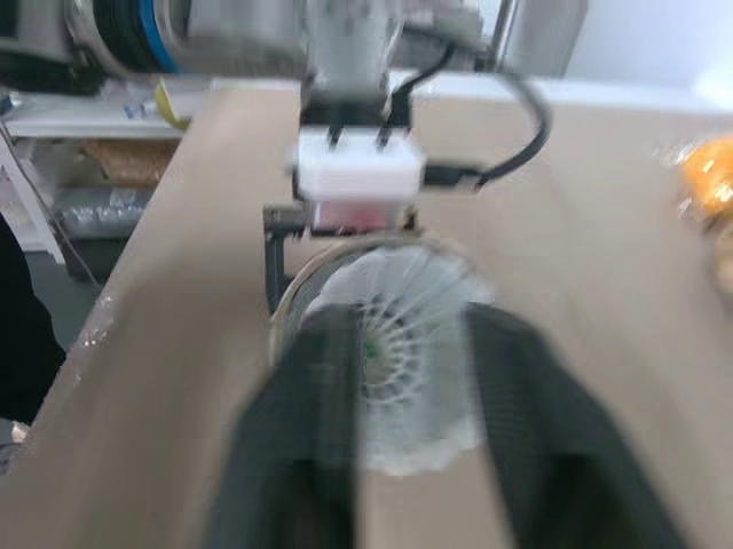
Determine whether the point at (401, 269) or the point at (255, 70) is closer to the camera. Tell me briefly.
Looks like the point at (401, 269).

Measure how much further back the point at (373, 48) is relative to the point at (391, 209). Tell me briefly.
Roughly 4.6 centimetres farther from the camera.

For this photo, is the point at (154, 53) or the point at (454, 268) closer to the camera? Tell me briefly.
The point at (454, 268) is nearer.

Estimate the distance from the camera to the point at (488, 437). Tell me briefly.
Maybe 7.7 centimetres.

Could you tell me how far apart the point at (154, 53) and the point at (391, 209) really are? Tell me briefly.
I'd say 17.7 centimetres.

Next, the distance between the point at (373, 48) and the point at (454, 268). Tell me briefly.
About 16.4 centimetres, straight-line.

